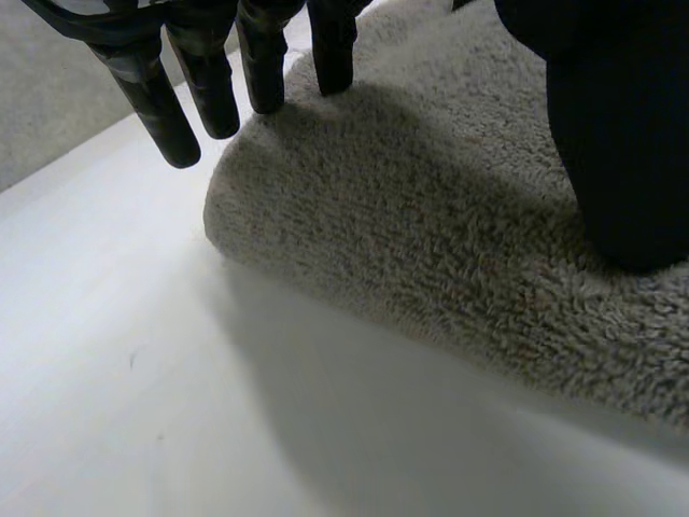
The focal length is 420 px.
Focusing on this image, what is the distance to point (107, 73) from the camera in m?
0.564

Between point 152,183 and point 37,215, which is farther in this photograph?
point 37,215

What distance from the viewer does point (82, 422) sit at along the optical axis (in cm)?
16.4

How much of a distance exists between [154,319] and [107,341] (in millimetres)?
25

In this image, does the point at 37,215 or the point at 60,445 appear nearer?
the point at 60,445

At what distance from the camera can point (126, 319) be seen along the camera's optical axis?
7.95 inches

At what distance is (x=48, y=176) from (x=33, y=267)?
0.881 feet

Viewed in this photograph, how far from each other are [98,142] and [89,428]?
476 mm

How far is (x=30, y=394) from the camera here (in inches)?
7.37

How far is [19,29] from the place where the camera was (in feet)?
1.644

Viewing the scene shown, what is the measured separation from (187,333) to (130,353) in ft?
0.092

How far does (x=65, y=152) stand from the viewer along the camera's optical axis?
1.866 ft

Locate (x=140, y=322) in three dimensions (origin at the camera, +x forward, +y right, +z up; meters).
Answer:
(0.196, -0.096, -0.028)

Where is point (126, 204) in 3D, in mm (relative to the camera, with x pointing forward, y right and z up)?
(312, -162, 43)

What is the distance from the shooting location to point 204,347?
17.0 centimetres

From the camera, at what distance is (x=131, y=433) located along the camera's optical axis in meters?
0.153

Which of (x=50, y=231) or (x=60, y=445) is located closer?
(x=60, y=445)
